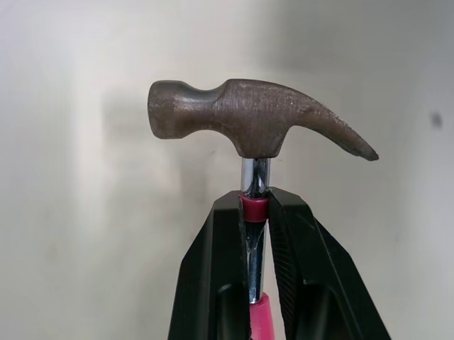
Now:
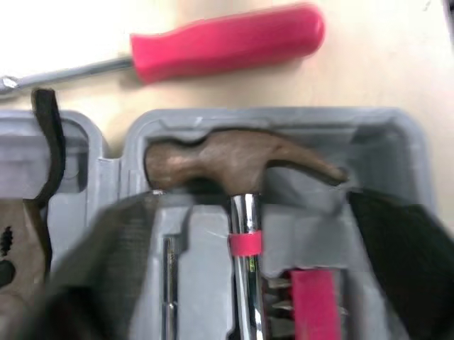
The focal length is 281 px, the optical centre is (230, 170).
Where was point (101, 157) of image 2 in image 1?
out of view
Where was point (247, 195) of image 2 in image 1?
moved
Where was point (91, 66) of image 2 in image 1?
out of view
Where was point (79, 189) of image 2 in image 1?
out of view
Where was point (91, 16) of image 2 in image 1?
out of view
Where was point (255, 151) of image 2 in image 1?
moved
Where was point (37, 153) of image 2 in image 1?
out of view
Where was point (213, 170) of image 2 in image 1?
moved
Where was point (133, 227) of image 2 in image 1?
on the gripper
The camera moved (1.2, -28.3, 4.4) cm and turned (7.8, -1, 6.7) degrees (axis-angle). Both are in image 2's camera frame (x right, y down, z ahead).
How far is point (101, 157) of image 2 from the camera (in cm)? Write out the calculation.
Same point in image 1: out of view, so can't triangulate
Depth by eye ≈ 11.6 cm
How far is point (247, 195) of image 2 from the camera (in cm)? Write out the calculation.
Same point in image 1: it moved, so can't triangulate
Depth by eye ≈ 11.3 cm
